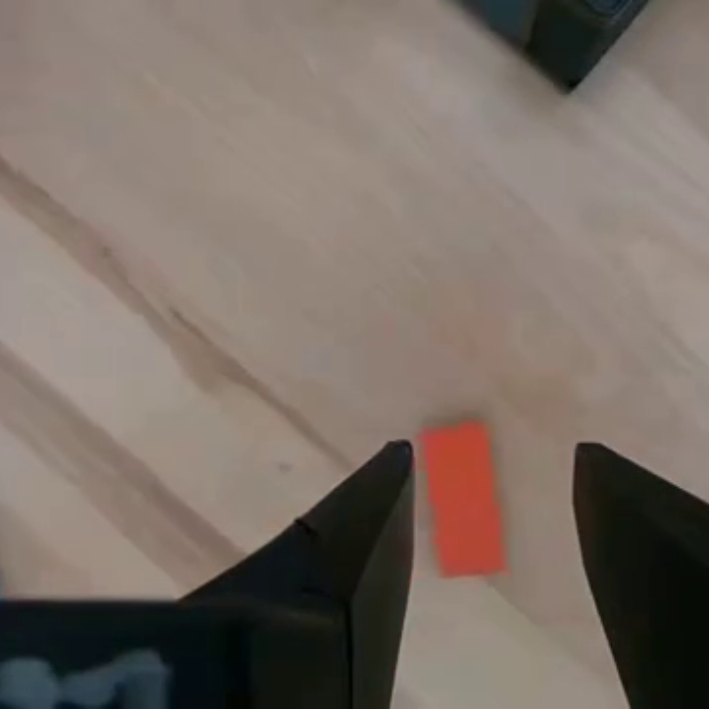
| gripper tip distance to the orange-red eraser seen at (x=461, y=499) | 8.5 centimeters. |
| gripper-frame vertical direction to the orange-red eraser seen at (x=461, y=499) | Down. |
